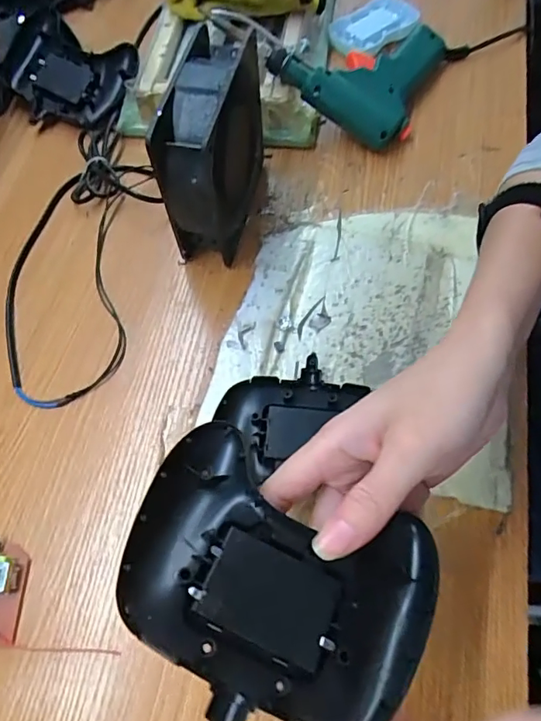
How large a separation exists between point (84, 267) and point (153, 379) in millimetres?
118

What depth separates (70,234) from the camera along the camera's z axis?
42.3 centimetres

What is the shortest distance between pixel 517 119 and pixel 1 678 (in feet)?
1.861

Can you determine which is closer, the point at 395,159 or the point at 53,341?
the point at 53,341

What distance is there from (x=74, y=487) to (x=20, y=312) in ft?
0.483

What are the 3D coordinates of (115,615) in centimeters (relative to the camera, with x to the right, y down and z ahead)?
(-9.0, 14.8, 29.5)

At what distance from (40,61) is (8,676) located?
50.7 cm

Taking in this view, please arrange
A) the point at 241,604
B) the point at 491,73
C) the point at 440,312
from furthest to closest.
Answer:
1. the point at 491,73
2. the point at 440,312
3. the point at 241,604

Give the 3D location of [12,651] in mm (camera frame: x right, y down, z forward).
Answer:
(-145, 164, 288)

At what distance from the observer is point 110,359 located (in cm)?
37.0

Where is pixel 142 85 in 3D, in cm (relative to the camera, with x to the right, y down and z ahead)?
(-11.2, -24.0, 44.6)

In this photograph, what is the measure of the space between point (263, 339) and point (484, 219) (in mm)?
168

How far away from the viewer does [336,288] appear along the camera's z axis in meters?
0.388

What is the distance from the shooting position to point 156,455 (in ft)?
1.107

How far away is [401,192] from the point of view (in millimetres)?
430

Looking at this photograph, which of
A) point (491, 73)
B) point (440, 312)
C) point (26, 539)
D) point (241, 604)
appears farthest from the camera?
point (491, 73)

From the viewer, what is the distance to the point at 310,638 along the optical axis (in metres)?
0.196

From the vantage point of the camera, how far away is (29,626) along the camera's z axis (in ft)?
0.960

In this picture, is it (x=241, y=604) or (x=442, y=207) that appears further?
(x=442, y=207)

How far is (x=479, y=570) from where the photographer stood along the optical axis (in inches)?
11.80

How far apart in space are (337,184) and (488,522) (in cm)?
29.0

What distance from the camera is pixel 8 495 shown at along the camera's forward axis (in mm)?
329

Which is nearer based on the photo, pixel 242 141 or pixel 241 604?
pixel 241 604
